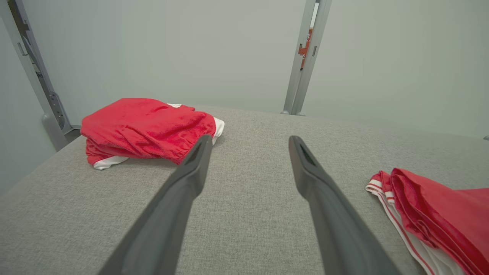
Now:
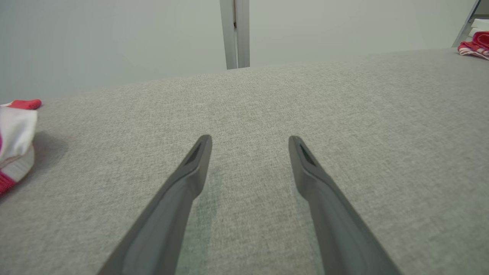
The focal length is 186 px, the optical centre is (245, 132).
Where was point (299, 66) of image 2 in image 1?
[337, 126]
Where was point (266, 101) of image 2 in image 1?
[313, 141]
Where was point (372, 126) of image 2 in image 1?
[363, 167]
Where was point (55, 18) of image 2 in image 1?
[187, 52]
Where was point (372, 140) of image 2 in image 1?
[360, 172]
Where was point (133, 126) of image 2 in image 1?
[250, 136]
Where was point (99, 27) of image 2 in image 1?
[211, 63]
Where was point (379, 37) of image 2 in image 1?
[416, 112]
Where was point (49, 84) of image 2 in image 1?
[165, 88]
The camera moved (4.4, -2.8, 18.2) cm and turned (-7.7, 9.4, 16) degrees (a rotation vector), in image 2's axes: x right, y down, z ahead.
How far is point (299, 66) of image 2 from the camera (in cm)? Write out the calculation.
In image 1: (337, 126)
Lens distortion: small
With the camera's turn undone = (337, 126) rotated by (7.7, -9.4, -16) degrees = (295, 82)
Disparity in y = 82 - 66 = 16 px
Pixels from centre = 82 - 132 = -50 px
Depth = (focal length * move down - pixels from centre * move ahead) / disparity = (186 * (-2.8) - (-50) * 18.2) / 16 = (-520.8 - (-910)) / 16 = 389.2 / 16 = 24.3 cm
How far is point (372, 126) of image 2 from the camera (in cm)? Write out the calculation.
In image 1: (363, 167)
Lens distortion: small
With the camera's turn undone = (363, 167) rotated by (7.7, -9.4, -16) degrees = (325, 113)
Disparity in x = 325 - 372 = -47 px
Pixels from centre = 325 - 245 = 80 px
Depth = (focal length * move right - pixels from centre * move ahead) / disparity = (186 * 4.4 - 80 * 18.2) / (-47) = (818.4 - 1456) / (-47) = -637.6 / (-47) = 13.6 cm
